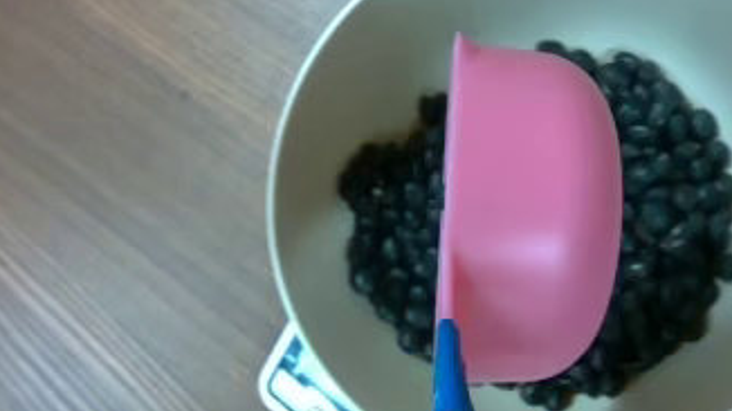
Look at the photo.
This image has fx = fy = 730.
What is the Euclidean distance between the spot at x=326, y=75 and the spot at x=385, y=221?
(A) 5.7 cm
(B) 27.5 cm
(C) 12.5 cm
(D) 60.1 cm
A
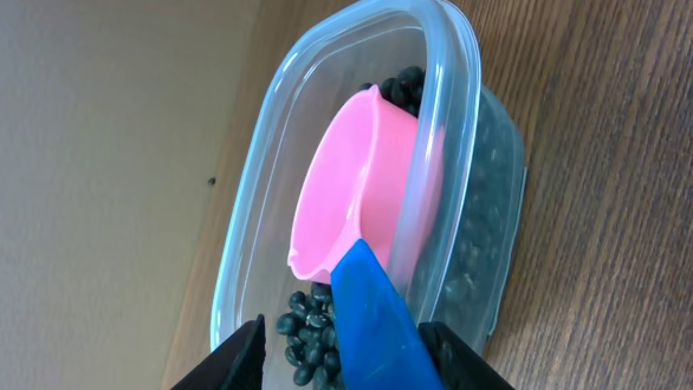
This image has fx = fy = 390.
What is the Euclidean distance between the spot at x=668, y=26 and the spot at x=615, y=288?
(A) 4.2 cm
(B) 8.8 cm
B
